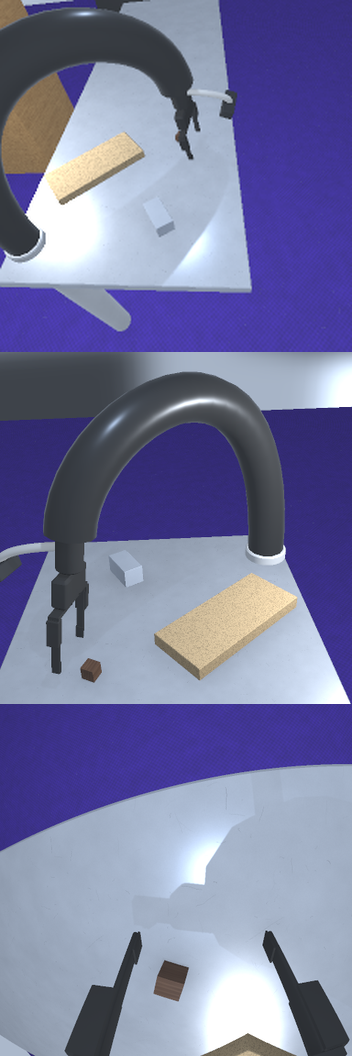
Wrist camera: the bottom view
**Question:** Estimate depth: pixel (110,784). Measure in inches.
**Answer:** 39.7 in

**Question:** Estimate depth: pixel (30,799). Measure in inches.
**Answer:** 45.0 in

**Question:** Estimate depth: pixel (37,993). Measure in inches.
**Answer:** 10.7 in

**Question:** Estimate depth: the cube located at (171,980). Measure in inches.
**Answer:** 6.6 in

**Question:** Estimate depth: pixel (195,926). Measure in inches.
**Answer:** 6.9 in

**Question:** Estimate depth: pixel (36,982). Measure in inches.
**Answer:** 10.3 in

